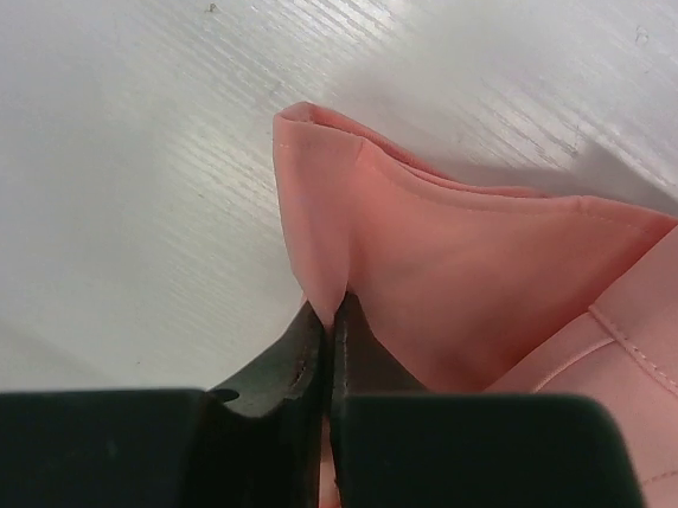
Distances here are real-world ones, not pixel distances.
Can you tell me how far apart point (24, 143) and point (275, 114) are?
0.09 m

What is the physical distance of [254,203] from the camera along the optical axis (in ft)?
0.50

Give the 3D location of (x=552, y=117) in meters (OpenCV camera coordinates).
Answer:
(0.060, -0.038, 0.129)

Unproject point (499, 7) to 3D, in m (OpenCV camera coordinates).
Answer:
(0.043, -0.065, 0.121)

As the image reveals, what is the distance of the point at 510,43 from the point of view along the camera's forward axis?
124 millimetres

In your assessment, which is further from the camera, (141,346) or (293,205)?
(141,346)

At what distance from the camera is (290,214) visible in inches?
5.67

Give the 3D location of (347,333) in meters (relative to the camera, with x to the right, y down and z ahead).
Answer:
(0.002, 0.018, 0.109)

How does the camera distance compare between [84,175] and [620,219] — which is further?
[84,175]

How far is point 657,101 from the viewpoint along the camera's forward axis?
0.12 meters

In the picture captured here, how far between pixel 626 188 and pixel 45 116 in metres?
0.18

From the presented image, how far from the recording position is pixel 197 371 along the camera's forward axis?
18.2 cm

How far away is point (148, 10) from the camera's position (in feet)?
0.44

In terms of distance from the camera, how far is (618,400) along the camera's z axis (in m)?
0.12

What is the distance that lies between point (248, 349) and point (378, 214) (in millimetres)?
74

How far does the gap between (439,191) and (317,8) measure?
61 millimetres

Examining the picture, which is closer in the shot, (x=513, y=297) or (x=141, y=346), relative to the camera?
(x=513, y=297)

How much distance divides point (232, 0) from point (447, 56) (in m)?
0.06

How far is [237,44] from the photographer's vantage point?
0.14 meters

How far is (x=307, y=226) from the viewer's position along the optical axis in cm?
14.2
